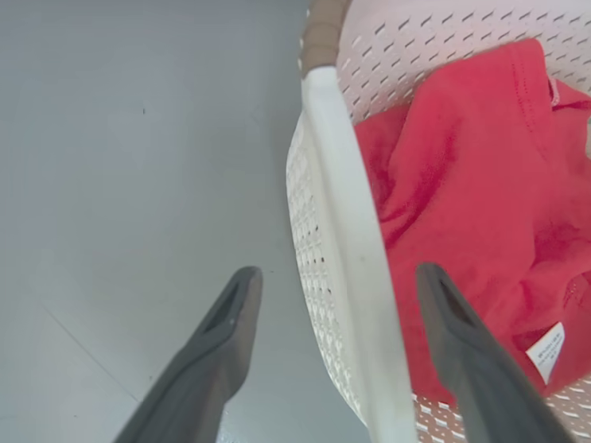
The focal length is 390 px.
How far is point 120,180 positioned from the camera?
0.213m

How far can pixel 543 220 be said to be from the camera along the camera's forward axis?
185 mm

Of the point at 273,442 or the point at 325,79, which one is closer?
the point at 325,79

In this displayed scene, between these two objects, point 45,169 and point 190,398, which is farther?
point 45,169

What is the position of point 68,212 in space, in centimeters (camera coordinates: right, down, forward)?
(-11.3, -0.4, 20.7)

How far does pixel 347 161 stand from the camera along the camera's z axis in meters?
0.089

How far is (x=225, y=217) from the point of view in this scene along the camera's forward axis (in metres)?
0.219

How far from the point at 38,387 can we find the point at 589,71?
14.10 inches

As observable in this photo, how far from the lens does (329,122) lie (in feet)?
0.298

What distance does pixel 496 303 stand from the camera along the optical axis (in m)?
0.171

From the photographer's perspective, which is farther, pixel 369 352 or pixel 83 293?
pixel 83 293

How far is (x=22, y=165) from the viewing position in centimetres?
20.5

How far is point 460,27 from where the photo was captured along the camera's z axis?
177mm

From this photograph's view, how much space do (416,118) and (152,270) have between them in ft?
0.514

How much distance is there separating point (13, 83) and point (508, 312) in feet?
0.895

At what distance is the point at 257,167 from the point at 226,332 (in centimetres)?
14.8

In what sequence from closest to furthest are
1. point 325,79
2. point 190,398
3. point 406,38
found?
point 190,398, point 325,79, point 406,38

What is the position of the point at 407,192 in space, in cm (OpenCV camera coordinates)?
(5.4, -1.4, 18.4)

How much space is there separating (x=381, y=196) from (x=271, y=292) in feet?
0.268

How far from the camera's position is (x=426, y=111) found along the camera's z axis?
187mm

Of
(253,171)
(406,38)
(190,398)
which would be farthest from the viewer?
(253,171)

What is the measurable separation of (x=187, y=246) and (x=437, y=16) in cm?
16.9

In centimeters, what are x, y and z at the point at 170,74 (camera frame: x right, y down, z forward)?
(-6.9, -8.2, 22.3)
